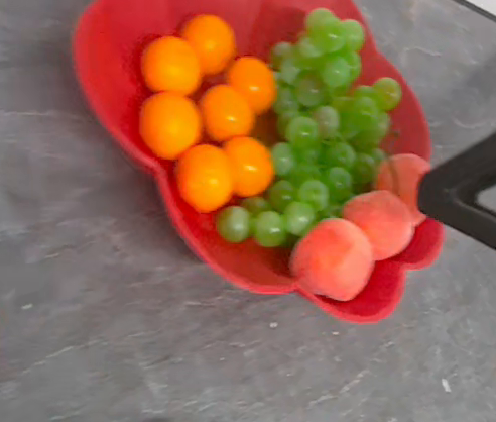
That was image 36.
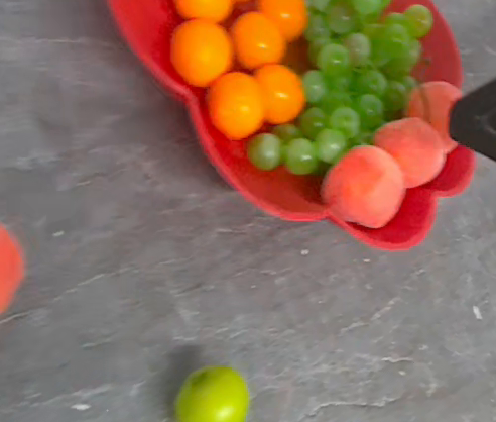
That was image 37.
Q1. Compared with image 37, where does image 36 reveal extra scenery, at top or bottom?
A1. Top.

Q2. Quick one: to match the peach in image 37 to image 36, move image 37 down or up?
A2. Down.

